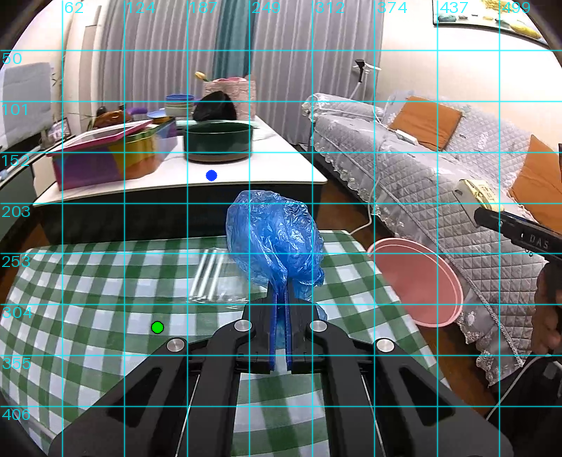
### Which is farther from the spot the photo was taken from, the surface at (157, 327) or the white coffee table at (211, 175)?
the white coffee table at (211, 175)

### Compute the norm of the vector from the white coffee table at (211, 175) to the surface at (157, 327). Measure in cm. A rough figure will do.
24 cm

